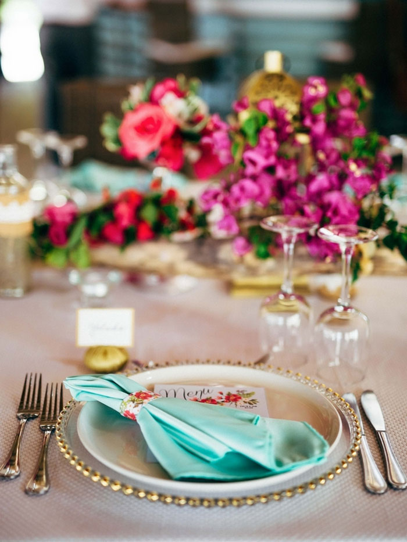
**Tell me which is bigger: the wine glass at [343, 317] or the folded satin napkin at [206, 432].**
folded satin napkin

